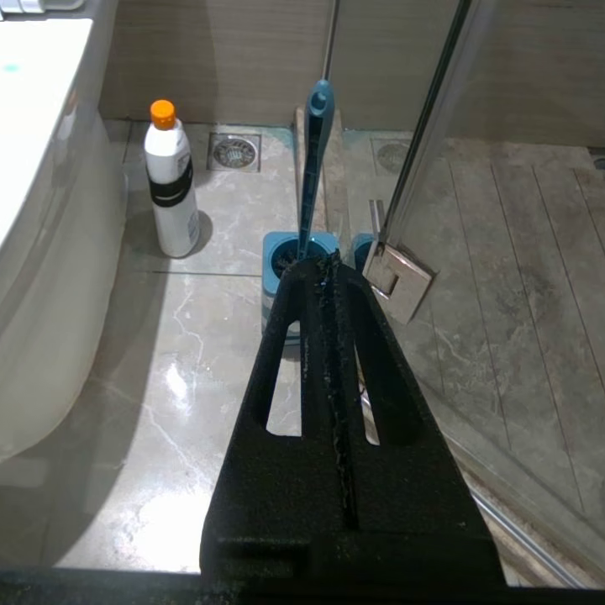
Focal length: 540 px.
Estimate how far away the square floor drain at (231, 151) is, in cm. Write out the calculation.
Actual size: about 8.6 cm
Opposite edges: (209, 151), (259, 153)
Apparent size = sqrt((259 - 209)^2 + (153 - 151)^2) = 50 px
Distance from the camera = focal length * actual size / apparent size = 540 * 8.6 / 50 = 92.9 cm
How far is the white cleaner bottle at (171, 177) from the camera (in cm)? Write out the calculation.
Actual size: about 5.8 cm
Opposite edges: (148, 181), (193, 175)
Apparent size = sqrt((193 - 148)^2 + (181 - 175)^2) = 45 px
Distance from the camera = focal length * actual size / apparent size = 540 * 5.8 / 45 = 69.6 cm
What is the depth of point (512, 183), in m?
0.36
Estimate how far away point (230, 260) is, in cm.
82.1
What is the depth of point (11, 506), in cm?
63.8
